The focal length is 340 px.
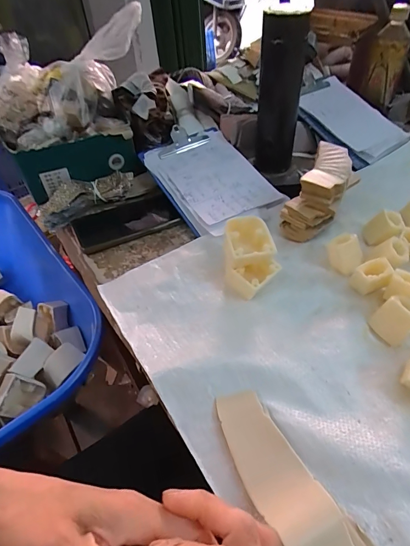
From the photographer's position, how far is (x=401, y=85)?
0.76 m

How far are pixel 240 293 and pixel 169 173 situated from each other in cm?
25.3

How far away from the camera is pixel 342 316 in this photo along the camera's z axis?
1.229 ft

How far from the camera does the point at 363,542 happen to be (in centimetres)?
23.0

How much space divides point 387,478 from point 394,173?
479 millimetres

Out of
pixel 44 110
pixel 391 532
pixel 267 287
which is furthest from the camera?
pixel 44 110

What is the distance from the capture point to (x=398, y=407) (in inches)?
11.74

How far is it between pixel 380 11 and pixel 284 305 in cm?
70.8

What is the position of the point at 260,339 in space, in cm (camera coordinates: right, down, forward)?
(5.7, 6.9, 34.5)

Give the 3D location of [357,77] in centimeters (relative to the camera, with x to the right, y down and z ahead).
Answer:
(32.9, -42.1, 73.1)

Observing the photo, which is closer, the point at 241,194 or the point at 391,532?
the point at 391,532

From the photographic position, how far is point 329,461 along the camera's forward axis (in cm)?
26.7

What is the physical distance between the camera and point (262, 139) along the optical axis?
0.59 meters

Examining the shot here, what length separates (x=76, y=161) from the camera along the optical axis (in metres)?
0.52

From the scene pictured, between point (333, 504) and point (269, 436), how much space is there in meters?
0.07

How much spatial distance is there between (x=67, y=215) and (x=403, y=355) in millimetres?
466

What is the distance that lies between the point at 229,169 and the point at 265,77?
15.3 cm

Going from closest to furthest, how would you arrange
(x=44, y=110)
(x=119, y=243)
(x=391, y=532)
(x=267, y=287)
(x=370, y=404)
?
(x=391, y=532)
(x=370, y=404)
(x=267, y=287)
(x=119, y=243)
(x=44, y=110)

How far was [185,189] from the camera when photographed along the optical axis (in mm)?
512

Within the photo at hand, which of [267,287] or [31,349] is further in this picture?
[31,349]

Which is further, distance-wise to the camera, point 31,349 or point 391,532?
point 31,349

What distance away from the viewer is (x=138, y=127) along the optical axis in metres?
0.55

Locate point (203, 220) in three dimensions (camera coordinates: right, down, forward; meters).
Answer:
(-0.002, -0.072, 0.476)
